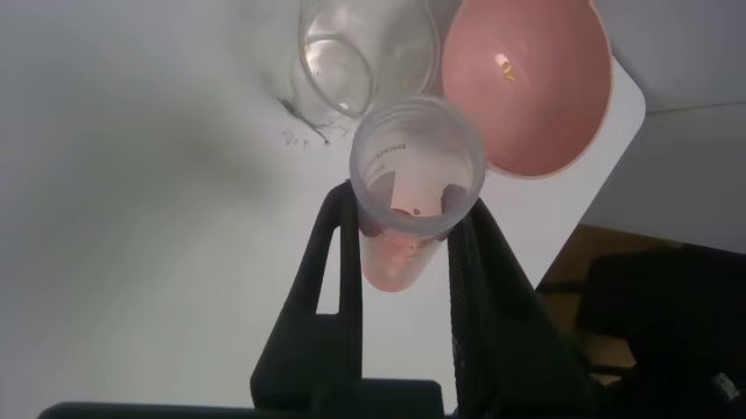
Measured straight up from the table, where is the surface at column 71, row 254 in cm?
0.0
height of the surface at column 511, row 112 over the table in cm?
1.6
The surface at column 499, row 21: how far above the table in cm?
2.7
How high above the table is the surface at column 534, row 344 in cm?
25.3
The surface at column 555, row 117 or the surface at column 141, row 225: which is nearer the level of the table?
surface at column 141, row 225
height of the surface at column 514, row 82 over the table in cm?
1.6
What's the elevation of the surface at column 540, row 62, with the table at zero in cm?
3.0
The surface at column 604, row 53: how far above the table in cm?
7.2
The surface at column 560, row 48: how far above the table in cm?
4.5
